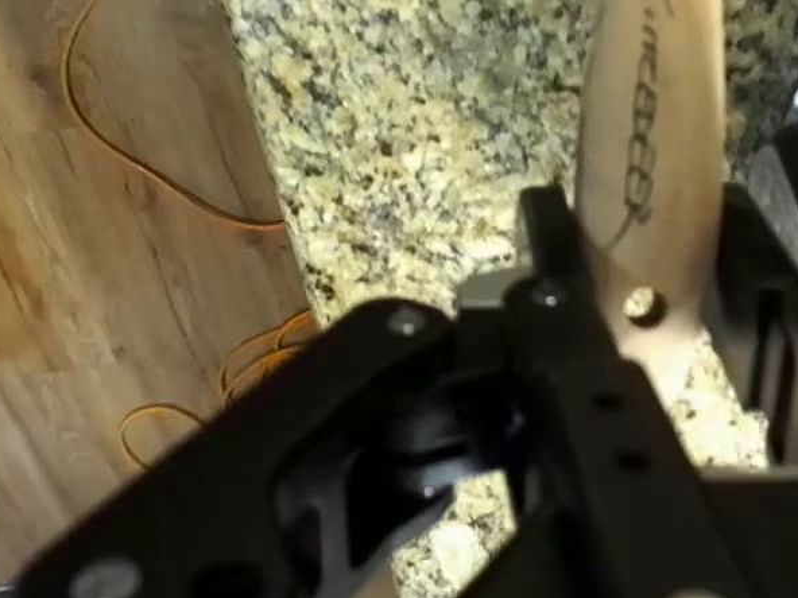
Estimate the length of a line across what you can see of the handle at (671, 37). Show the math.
Physical size ≈ 1.9 cm
Edges: (594, 34), (722, 40)
Size in the image = √((722 - 594)² + (40 - 34)²) = 128 px
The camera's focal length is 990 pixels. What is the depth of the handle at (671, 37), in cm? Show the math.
Depth = focal length · physical size / size in the image = 990 · 1.9 / 128 = 14.7 cm
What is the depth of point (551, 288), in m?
0.128
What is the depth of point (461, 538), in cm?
55.4
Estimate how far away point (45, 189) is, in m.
1.534
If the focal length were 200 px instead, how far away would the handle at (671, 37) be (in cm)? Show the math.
Depth = focal length · physical size / size in the image = 200 · 1.9 / 128 = 3.0 cm
